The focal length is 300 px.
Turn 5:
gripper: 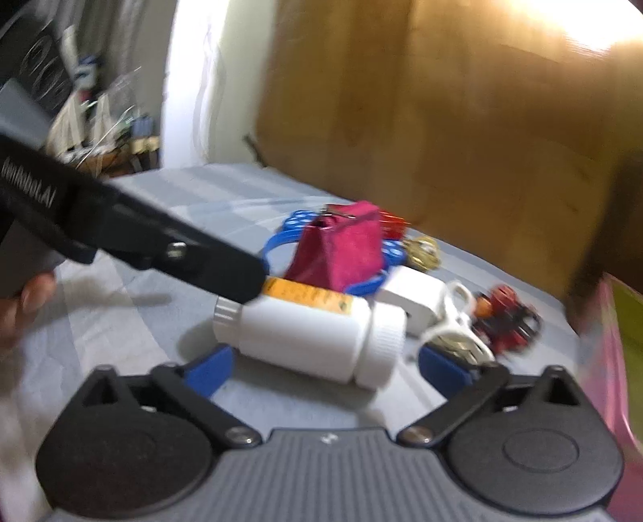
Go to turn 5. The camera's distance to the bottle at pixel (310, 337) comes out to 148 millimeters.
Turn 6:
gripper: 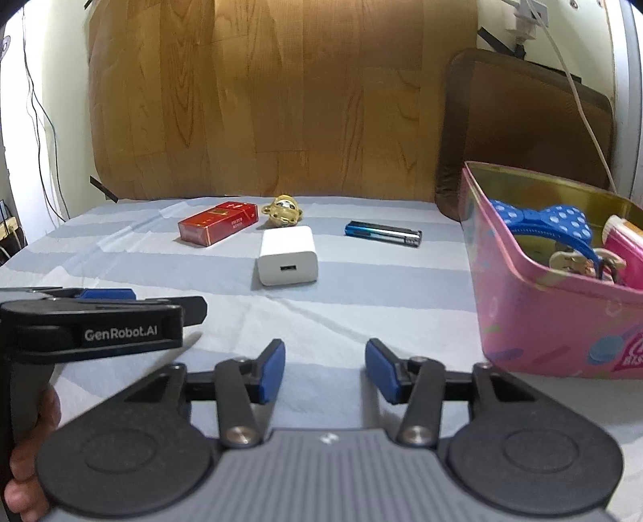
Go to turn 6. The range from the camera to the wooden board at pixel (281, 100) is 407 millimeters.
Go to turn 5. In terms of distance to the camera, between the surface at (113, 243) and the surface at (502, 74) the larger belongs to the surface at (502, 74).
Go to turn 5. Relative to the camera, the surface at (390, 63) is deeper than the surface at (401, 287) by 136 millimeters.
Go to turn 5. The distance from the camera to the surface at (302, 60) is 426 millimeters.
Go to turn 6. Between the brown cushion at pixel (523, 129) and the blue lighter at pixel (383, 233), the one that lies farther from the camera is the brown cushion.
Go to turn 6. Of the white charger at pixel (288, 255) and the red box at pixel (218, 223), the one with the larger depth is the red box.
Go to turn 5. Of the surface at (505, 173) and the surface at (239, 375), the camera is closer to the surface at (239, 375).
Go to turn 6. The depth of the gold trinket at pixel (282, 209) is 337 millimeters.
